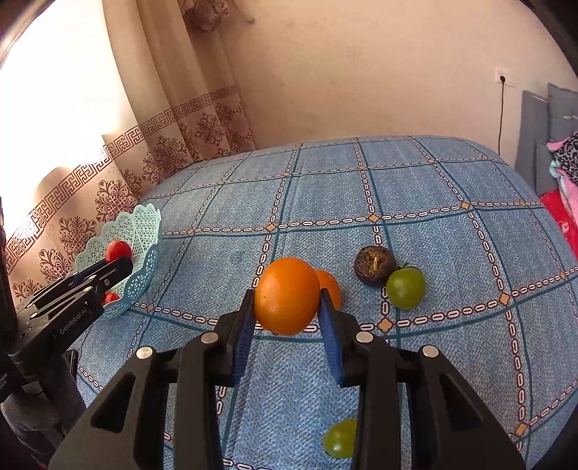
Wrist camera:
Question: Which would the camera see as farther away: the dark shrivelled fruit near x=374, y=266 or the bed near x=415, y=174?
Answer: the bed

Question: how far away is the surface at x=281, y=419 from the camera in this shot
In mm, please. A rough figure will do.
Answer: 126 millimetres

Question: Depth estimate for the surface at x=397, y=183, please. In mm, please. A rough figure will do.
Answer: 284 millimetres

Question: Roughly how far is the green tomato near x=406, y=289 from the bed near x=415, y=174 in the actual scene? In mm, please. A rough figure will do.
Answer: 221 millimetres

Question: I'd like the distance from the camera to the green tomato near x=406, y=289. In mm, please. A rough figure will do.
Answer: 153 millimetres

Question: how much further back is the surface at x=133, y=90 compared to the surface at x=225, y=287
In mm, please. A rough figure will do.
Answer: 183 millimetres

